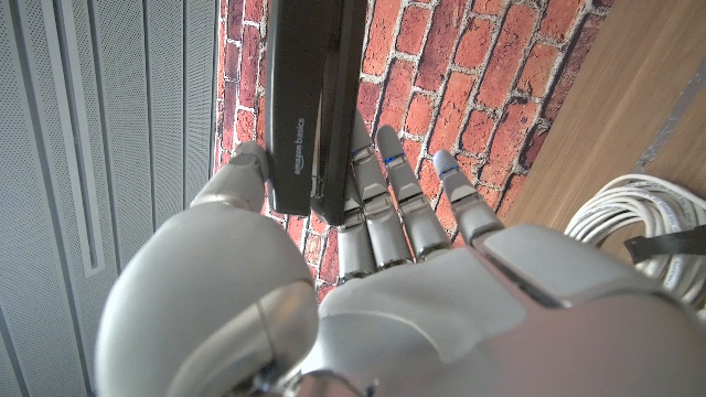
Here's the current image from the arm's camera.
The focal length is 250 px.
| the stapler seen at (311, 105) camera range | 0.113 metres |
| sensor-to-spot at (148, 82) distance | 1.161 metres |
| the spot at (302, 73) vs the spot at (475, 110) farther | the spot at (475, 110) |
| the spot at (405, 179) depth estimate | 0.134 metres |
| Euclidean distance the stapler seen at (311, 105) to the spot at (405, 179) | 0.060 metres |
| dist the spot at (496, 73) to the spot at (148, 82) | 1.436 metres |
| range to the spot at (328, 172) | 0.122 metres |
